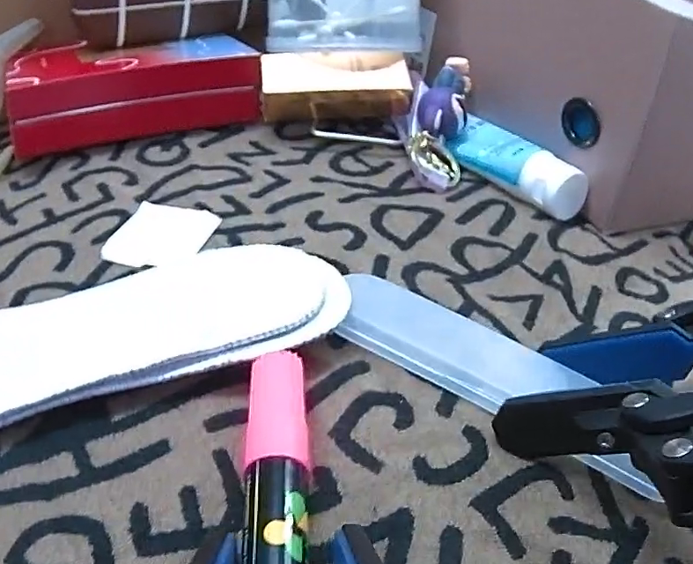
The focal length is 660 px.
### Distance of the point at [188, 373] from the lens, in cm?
20.4 centimeters.

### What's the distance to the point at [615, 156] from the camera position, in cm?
30.6 centimeters.

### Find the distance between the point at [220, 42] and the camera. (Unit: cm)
37.8 centimeters.

